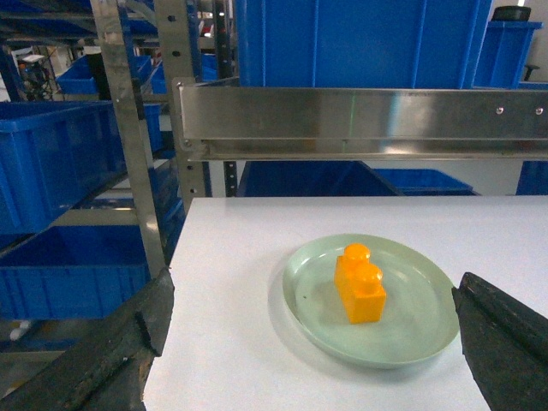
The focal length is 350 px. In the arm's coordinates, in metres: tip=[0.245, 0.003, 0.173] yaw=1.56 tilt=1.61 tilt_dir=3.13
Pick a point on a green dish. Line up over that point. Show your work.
Green dish: at (427, 335)
Where the gripper would land: below the image
Error right in the image ≈ 0.129 m
Error up in the image ≈ 0.152 m
Image right, in the arm's axes = (cos(yaw), sin(yaw)) = (cos(1.56), sin(1.56)) = (0.011, 1.000)
Image up, in the arm's axes = (-sin(yaw), cos(yaw)) = (-1.000, 0.011)
Move = error right · image right + error up · image up = 0.129 · (0.011, 1.000) + 0.152 · (-1.000, 0.011) = (-0.151, 0.131) m
New position = tip + move = (0.245, 0.003) + (-0.151, 0.131) = (0.094, 0.134) m
Distance to move = √((-0.151)² + 0.131²) = 0.200 m
Lined up before the move (within 0.02 m)? 0.200 ≥ 0.02, so no
